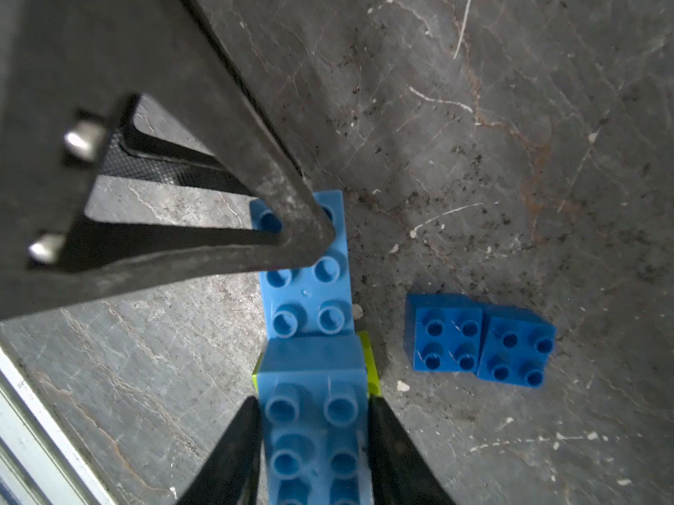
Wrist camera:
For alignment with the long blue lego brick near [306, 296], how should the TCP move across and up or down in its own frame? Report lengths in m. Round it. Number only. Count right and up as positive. (-0.01, 0.03)
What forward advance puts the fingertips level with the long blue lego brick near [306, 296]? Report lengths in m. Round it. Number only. 0.02
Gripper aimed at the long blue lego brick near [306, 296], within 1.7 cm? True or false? false
